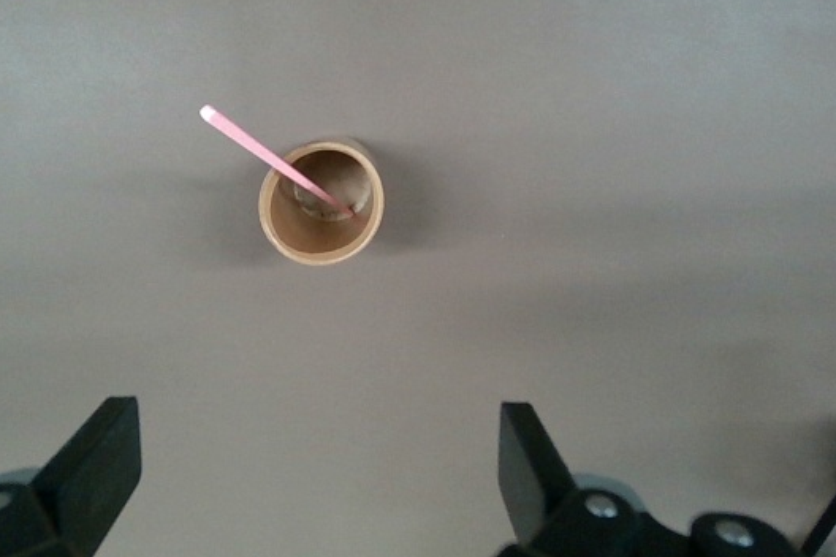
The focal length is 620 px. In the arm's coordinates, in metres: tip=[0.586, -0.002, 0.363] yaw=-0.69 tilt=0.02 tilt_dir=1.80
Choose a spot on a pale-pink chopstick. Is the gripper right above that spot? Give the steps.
Pale-pink chopstick: at (306, 184)
Going straight down, the gripper lands at: (352, 244)
Error right in the picture ≈ -0.032 m
Error up in the picture ≈ 0.039 m
Picture right, in the arm's axes = (cos(yaw), sin(yaw)) = (cos(-0.69), sin(-0.69)) = (0.771, -0.637)
Picture up, in the arm's axes = (-sin(yaw), cos(yaw)) = (0.637, 0.771)
Move = error right * picture right + error up * picture up = -0.032 * (0.771, -0.637) + 0.039 * (0.637, 0.771) = (0.000, 0.050) m
Goal = tip + move = (0.586, -0.002) + (0.000, 0.050) = (0.586, 0.048) m
Distance to move = sqrt(0.000^2 + 0.050^2) = 0.050 m
Lined up (within 0.02 m)? 0.050 >= 0.02, so no
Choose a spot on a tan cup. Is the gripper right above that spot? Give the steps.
Tan cup: at (306, 228)
Going straight down, the gripper lands at: (352, 244)
Error right in the picture ≈ -0.038 m
Error up in the picture ≈ 0.000 m
Picture right, in the arm's axes = (cos(yaw), sin(yaw)) = (cos(-0.69), sin(-0.69)) = (0.771, -0.637)
Picture up, in the arm's axes = (-sin(yaw), cos(yaw)) = (0.637, 0.771)
Move = error right * picture right + error up * picture up = -0.038 * (0.771, -0.637) + 0.000 * (0.637, 0.771) = (-0.029, 0.024) m
Goal = tip + move = (0.586, -0.002) + (-0.029, 0.024) = (0.557, 0.022) m
Distance to move = sqrt((-0.029)^2 + 0.024^2) = 0.038 m
Lined up (within 0.02 m)? 0.038 >= 0.02, so no
